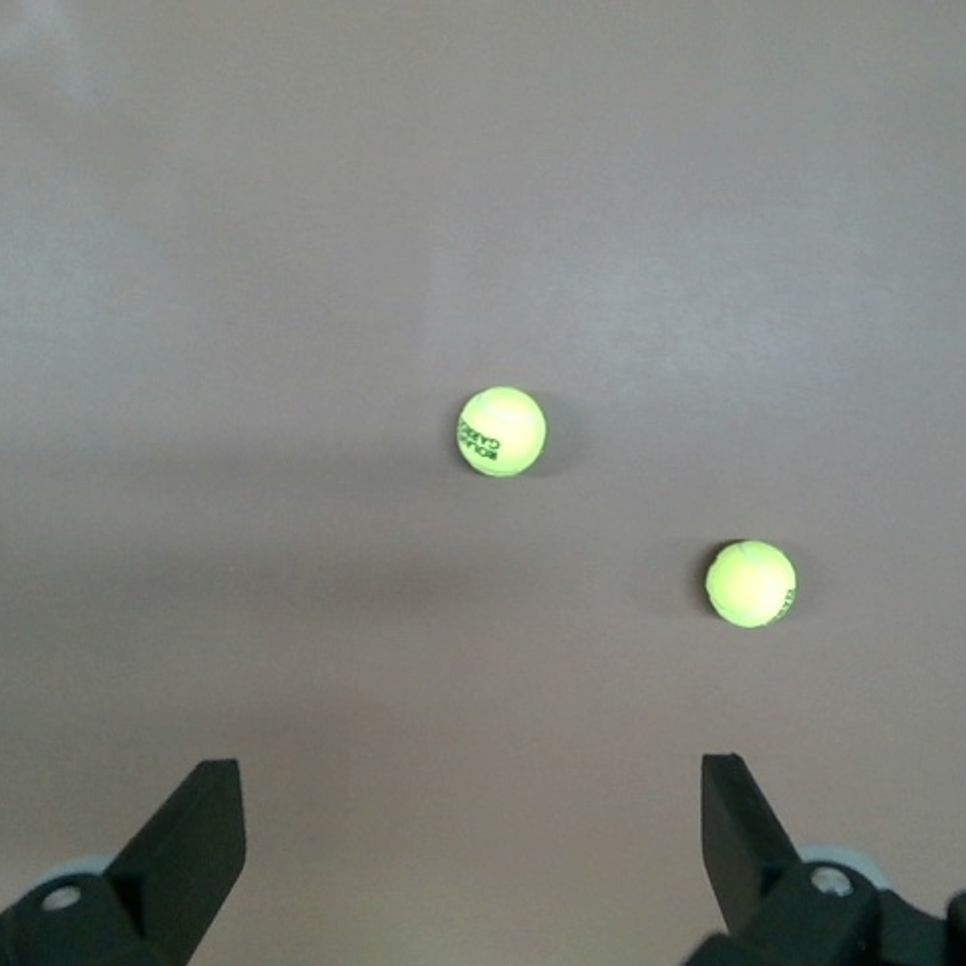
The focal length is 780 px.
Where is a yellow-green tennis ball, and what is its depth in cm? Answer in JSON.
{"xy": [504, 423], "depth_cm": 57.8}
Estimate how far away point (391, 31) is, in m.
0.600
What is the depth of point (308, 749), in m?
0.680
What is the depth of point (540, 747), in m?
0.675
